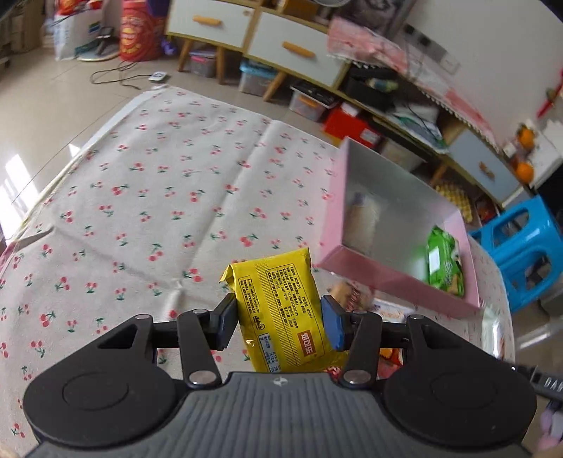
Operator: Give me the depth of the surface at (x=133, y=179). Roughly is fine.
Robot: 255 mm
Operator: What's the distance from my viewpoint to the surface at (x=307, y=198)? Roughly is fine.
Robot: 325 mm
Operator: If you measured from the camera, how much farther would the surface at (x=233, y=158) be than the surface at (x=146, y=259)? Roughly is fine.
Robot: 101 mm
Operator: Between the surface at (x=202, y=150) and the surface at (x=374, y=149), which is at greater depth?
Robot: the surface at (x=374, y=149)
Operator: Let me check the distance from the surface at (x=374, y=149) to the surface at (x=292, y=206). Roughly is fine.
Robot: 992 mm
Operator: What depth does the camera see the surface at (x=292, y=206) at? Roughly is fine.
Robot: 309 mm
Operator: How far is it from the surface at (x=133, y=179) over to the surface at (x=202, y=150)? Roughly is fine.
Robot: 96 mm
